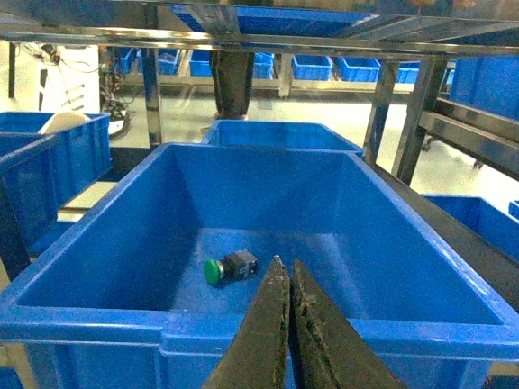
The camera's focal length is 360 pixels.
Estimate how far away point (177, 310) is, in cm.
49.4
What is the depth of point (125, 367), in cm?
24.4
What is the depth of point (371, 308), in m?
0.475
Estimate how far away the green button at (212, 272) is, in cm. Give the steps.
Actual span ~ 3.9 cm
Edge pixels: (208, 259), (216, 284)
Span in the image = sqrt((216 - 208)**2 + (284 - 259)**2) = 26 px
Depth = focal length * actual span / span in the image = 360 * 3.9 / 26 = 54.0 cm
